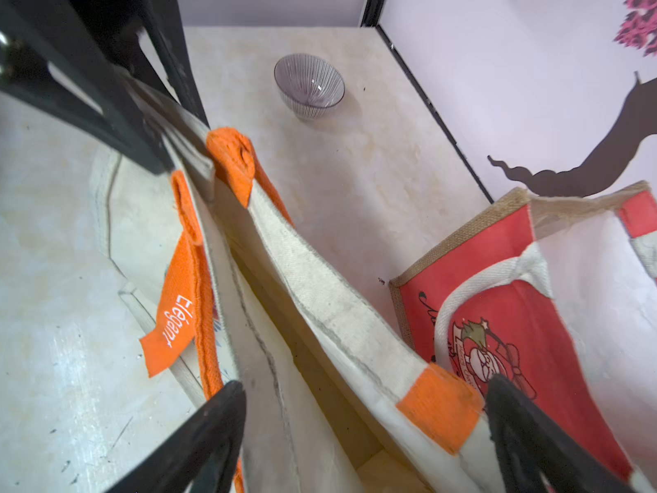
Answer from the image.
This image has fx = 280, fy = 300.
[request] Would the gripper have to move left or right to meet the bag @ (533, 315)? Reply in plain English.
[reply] Right!
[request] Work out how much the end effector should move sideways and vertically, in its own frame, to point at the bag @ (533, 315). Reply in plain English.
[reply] Move the gripper 127 millimeters right and 58 millimeters down.
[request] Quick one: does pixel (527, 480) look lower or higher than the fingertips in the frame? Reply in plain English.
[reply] Pixel (527, 480) is lower in the frame.
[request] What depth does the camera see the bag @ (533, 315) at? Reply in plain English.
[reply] It's 213 millimeters away.
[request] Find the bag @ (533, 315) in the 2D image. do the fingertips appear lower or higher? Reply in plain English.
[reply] The fingertips are lower in the 2D image.
